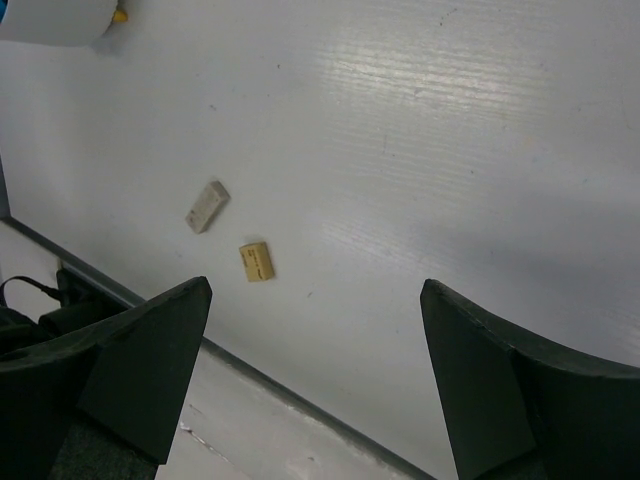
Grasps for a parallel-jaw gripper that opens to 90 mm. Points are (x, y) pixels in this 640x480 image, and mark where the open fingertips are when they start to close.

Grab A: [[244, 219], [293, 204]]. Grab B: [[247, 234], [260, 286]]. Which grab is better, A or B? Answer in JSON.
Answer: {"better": "B", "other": "misses"}

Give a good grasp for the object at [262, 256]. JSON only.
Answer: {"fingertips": [[236, 260], [283, 257]]}

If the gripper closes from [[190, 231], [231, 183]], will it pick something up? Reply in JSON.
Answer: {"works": true}

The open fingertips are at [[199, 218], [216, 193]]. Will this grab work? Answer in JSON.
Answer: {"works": false, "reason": "too_narrow"}

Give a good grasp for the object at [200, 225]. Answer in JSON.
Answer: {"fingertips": [[196, 190], [222, 226]]}

